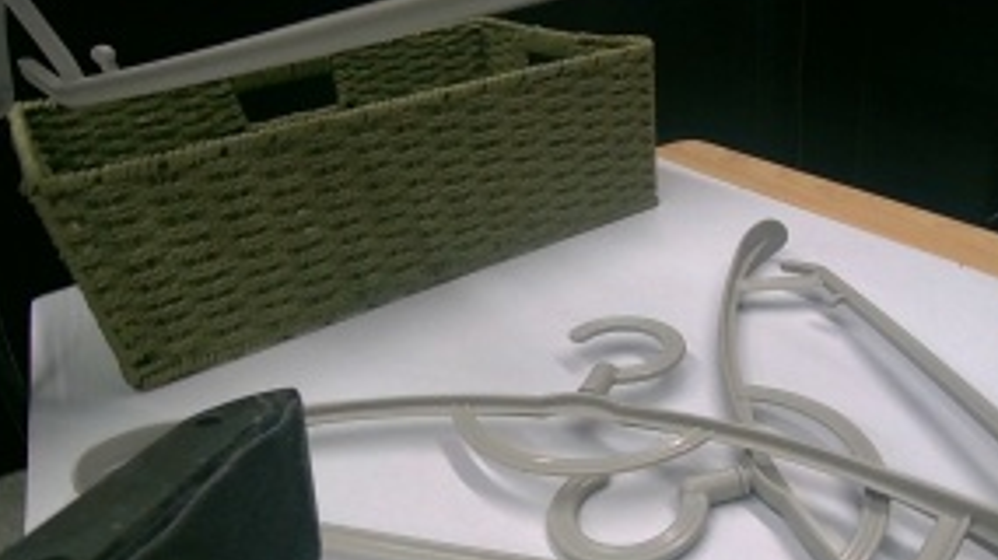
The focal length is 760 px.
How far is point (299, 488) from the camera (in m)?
0.085
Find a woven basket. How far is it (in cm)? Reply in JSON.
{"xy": [257, 201], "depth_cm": 41.8}
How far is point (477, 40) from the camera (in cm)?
71.3
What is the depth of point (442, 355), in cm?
43.0
